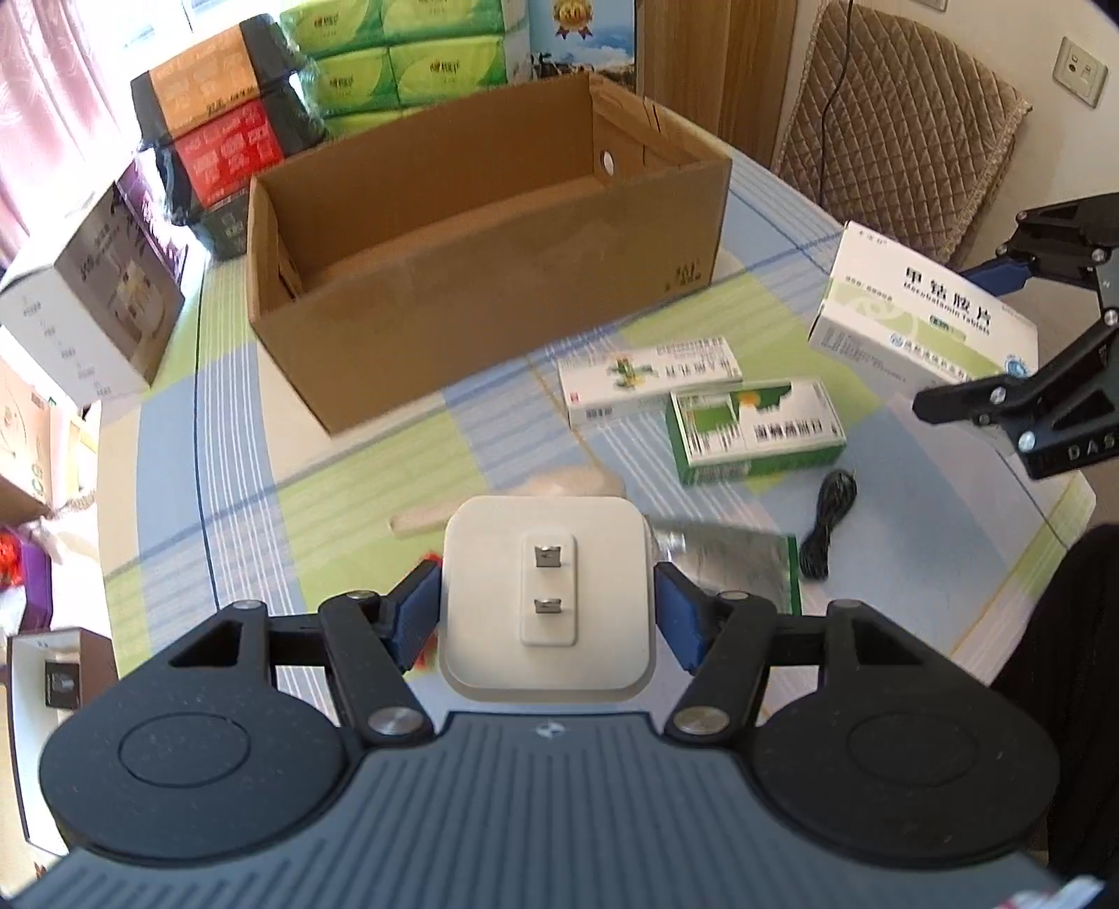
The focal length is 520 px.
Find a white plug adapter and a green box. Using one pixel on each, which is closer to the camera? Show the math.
White plug adapter: at (545, 617), depth ≈ 13.0 cm
Green box: at (732, 431), depth ≈ 31.6 cm
Comparison: 13.0 < 31.6
Answer: white plug adapter
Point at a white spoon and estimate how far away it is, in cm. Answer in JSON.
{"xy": [568, 481], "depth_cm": 32.0}
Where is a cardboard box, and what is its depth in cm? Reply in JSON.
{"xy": [515, 219], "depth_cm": 28.4}
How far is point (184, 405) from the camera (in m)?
0.397
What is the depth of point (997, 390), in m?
0.146
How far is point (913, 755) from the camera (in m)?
0.044
